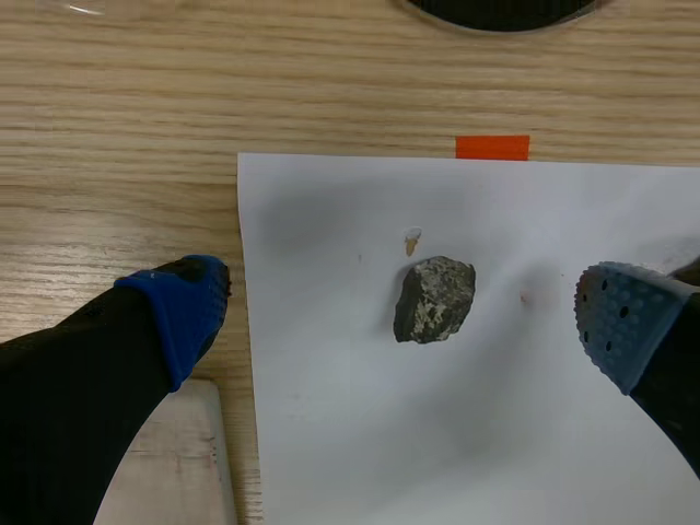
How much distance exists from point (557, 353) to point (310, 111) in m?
0.111

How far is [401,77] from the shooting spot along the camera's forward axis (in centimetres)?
11.1

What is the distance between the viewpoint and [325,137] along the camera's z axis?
0.117m

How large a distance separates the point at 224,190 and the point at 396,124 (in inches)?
2.05

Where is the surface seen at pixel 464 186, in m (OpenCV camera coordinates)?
(0.031, -0.024, 0.122)

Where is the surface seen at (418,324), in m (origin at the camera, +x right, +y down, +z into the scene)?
(0.018, 0.015, 0.118)

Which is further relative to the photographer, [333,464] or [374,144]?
[333,464]

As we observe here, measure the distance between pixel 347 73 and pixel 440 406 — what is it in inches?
4.43

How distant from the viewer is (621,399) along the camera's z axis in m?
0.151

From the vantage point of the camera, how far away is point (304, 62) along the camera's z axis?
0.110 meters

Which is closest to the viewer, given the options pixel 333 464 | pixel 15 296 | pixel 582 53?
pixel 582 53

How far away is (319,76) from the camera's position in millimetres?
111

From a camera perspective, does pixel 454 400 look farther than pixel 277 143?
Yes

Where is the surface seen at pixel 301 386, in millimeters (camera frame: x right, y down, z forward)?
(-18, 40, 150)

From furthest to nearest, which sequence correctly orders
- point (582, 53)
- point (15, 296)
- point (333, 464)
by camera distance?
point (333, 464)
point (15, 296)
point (582, 53)

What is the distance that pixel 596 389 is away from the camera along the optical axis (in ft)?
0.490

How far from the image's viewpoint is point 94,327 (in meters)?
0.071

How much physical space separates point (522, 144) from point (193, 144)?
9.1cm

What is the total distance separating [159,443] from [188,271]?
0.081 meters

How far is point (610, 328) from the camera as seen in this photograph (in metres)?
0.092

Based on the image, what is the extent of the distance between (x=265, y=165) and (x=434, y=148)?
4.7 cm

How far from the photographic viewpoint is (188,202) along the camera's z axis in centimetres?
12.5
